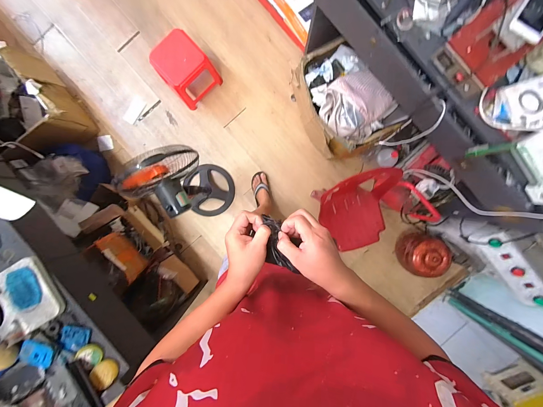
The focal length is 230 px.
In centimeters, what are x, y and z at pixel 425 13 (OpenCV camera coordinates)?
(42.2, -52.2, 63.4)

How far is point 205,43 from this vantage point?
1.421 meters

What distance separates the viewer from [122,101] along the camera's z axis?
143.5 centimetres

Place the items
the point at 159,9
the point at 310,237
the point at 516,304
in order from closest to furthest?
the point at 310,237 < the point at 516,304 < the point at 159,9

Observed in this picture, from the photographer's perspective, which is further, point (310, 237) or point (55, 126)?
point (55, 126)

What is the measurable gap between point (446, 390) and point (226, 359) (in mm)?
227

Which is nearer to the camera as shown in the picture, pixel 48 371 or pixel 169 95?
pixel 48 371

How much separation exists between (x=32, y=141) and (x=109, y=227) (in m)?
0.513

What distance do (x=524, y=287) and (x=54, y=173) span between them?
2.277 metres

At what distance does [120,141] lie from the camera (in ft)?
4.707

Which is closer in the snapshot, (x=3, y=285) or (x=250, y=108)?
(x=3, y=285)

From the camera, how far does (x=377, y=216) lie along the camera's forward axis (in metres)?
1.152

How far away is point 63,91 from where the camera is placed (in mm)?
1266

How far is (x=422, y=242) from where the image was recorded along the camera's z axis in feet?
4.044

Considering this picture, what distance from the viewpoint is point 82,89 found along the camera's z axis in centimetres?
140.5

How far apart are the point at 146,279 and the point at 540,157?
161.4 cm

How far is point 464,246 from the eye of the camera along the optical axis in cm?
120.8

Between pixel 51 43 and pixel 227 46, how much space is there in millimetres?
1027

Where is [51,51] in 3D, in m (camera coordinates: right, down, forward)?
(-1.310, -0.907, 1.379)

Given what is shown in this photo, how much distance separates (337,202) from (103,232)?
122.5 cm

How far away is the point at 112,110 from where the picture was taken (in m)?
1.425

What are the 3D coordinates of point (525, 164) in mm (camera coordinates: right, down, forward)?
(682, -106, 621)

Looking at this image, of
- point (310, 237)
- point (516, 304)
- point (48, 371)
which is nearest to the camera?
point (310, 237)
